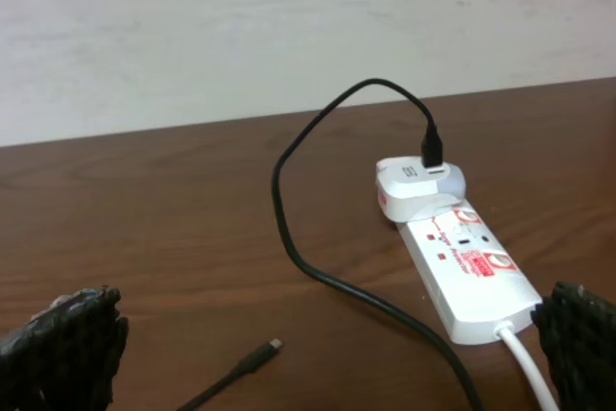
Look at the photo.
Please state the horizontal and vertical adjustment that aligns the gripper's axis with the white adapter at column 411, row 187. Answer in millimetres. right by 70 mm and down by 82 mm
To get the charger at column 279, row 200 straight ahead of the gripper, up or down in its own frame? down
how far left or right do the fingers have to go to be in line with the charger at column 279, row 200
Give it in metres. left by 0.043 m
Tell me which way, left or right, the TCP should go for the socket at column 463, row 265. right
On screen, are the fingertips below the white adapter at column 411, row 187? yes
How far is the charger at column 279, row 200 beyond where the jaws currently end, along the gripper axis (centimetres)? 30.5 cm
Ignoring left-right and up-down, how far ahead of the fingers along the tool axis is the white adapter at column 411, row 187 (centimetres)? 23.4 cm
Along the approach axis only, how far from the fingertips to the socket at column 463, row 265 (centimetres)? 17.7 cm
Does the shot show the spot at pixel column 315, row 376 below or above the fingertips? below
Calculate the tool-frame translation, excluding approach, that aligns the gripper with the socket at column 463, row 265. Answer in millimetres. right by 101 mm and down by 116 mm
